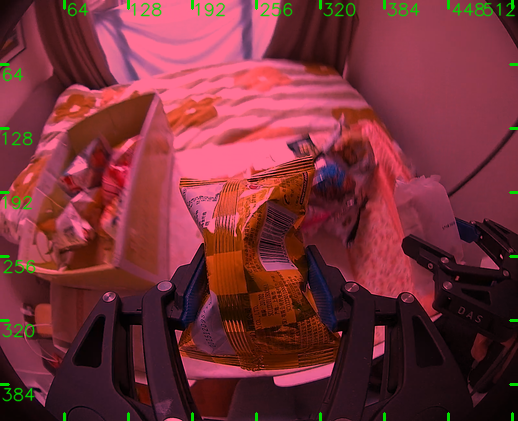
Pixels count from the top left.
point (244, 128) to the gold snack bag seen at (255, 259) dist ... 65.0 cm
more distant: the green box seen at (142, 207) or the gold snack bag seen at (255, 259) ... the green box
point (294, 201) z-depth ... 9.8 cm
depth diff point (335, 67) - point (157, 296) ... 107.9 cm
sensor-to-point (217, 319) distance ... 7.1 cm
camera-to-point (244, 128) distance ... 67.0 cm
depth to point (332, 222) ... 26.3 cm
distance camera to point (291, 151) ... 36.9 cm
